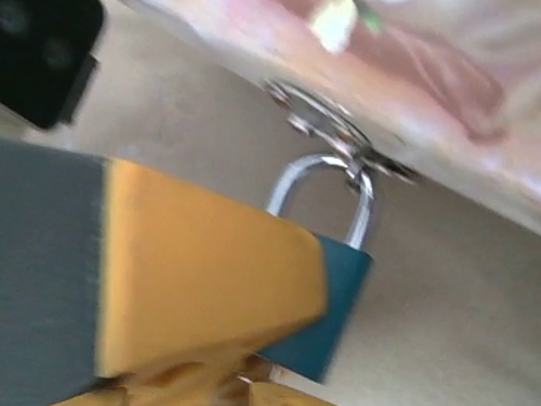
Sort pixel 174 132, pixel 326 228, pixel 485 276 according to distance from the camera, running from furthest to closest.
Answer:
pixel 174 132 > pixel 326 228 > pixel 485 276

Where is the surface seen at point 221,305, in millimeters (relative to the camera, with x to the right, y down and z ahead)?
(-8, 16, 89)

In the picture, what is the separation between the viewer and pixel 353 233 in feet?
0.551

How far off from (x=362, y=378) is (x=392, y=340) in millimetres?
13

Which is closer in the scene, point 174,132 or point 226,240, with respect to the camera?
point 226,240

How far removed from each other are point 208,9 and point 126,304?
2.16 inches

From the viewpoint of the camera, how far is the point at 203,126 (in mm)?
220

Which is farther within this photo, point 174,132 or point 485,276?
point 174,132

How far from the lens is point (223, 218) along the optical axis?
0.094m

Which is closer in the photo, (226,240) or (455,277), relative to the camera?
(226,240)

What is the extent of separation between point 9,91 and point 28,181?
0.182ft

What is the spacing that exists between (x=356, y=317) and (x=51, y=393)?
99mm

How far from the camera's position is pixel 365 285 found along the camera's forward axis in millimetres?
166

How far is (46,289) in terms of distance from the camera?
0.290ft

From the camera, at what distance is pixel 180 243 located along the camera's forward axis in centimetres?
8.9

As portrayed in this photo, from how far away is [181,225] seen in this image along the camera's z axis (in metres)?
0.090

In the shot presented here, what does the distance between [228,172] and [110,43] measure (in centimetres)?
11.4

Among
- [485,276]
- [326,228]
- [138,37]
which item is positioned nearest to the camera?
[485,276]

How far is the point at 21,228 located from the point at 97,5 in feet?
0.289

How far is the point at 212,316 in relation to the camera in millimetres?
88

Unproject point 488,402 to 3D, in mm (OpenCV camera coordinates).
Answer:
(49, 45, 141)

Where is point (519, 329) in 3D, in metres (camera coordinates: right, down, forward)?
(0.056, 0.029, 0.141)

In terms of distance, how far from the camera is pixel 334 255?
0.103m
